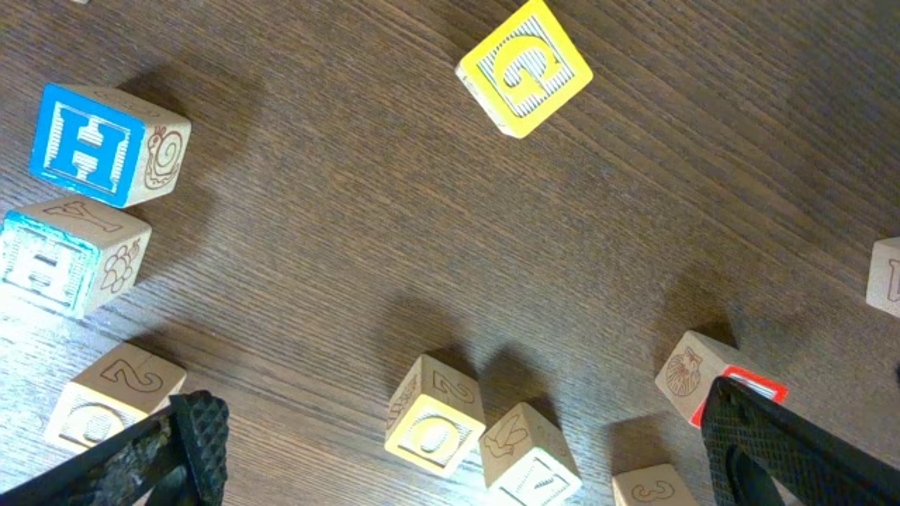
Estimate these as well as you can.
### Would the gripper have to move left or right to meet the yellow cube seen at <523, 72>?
right

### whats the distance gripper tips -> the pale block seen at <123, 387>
roughly 14.9 cm

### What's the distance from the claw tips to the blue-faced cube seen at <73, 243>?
roughly 14.0 cm

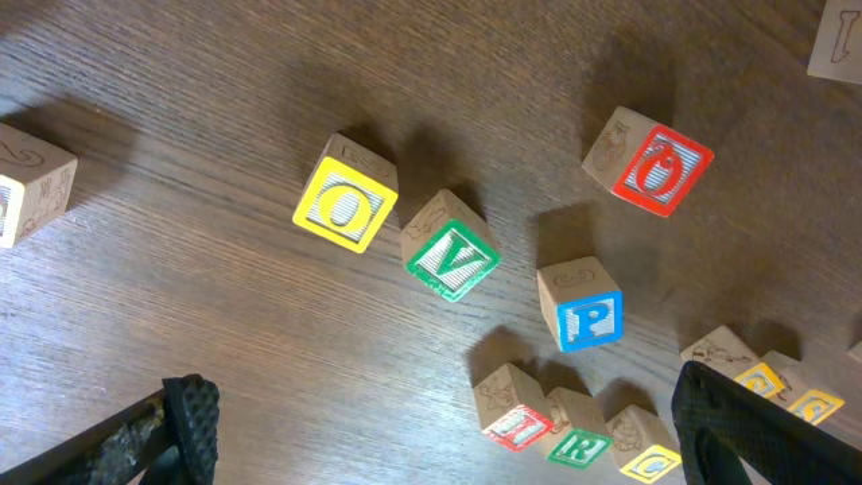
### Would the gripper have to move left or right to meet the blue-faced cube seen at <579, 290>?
right

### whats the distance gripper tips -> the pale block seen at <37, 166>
roughly 16.7 cm

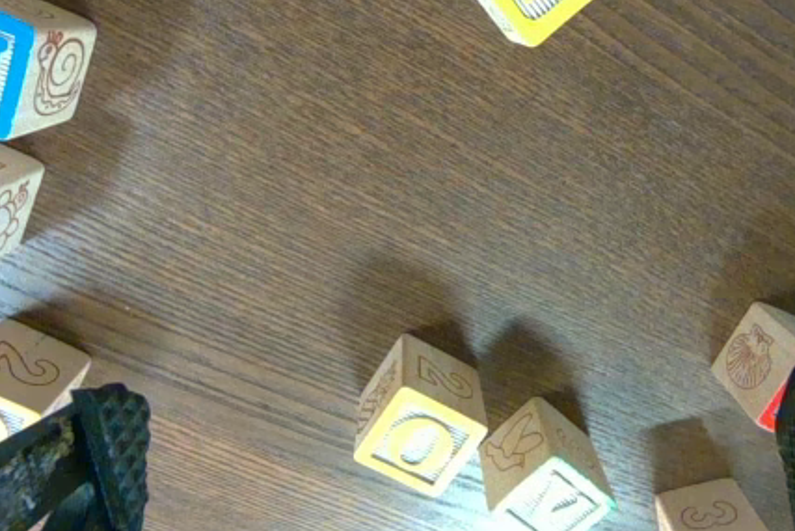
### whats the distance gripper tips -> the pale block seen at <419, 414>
roughly 8.5 cm

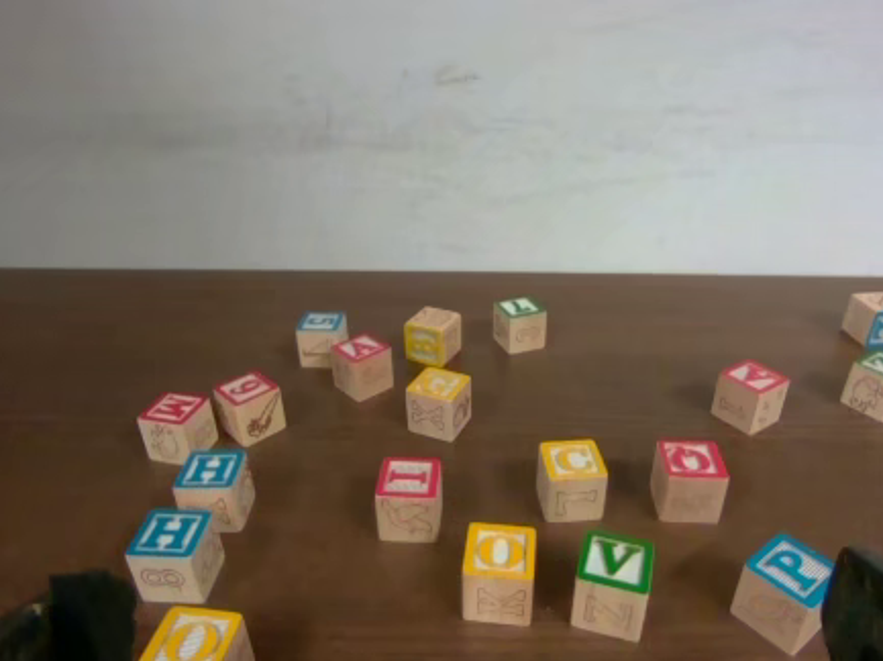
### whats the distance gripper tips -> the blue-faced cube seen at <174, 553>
roughly 22.9 cm

